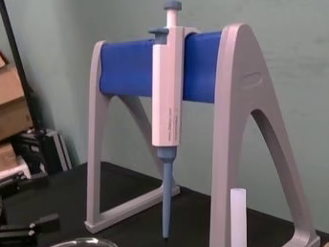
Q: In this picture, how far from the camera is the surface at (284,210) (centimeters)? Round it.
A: 84 centimeters from the camera.
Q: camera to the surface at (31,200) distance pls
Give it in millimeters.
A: 749 millimeters, roughly.
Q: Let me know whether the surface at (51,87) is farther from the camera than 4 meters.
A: No
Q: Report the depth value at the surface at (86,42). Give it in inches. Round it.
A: Its depth is about 53 inches.
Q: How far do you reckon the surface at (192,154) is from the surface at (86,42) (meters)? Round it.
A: Roughly 0.59 meters.
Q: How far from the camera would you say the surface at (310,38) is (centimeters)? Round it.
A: Somewhere near 68 centimeters.
